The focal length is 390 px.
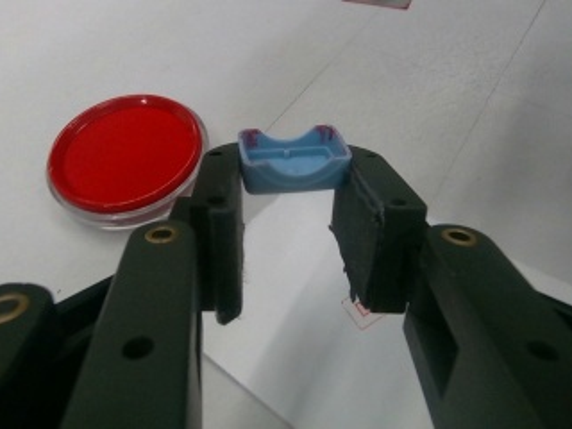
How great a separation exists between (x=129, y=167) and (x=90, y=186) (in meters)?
0.020

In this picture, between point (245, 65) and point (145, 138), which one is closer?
point (145, 138)

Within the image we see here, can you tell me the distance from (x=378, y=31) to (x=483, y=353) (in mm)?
250

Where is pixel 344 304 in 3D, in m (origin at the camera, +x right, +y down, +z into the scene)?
(0.023, 0.036, 0.156)

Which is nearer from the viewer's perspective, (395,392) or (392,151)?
(395,392)

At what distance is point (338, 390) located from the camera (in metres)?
0.138

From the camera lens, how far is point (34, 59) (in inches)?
9.68

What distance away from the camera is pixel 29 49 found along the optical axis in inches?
9.95

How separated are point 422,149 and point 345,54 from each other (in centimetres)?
8.7

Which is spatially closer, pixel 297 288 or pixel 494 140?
pixel 297 288

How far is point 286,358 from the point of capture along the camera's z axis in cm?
14.3

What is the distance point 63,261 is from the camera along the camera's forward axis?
0.541 ft

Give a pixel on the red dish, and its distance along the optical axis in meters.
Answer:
(127,159), 0.182 meters

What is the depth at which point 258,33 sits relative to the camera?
0.851ft

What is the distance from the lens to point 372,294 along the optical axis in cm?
9.1

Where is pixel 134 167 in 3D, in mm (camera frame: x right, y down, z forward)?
(-72, -23, 179)

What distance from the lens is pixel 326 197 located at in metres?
0.184

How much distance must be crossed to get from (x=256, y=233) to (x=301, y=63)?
0.125 m
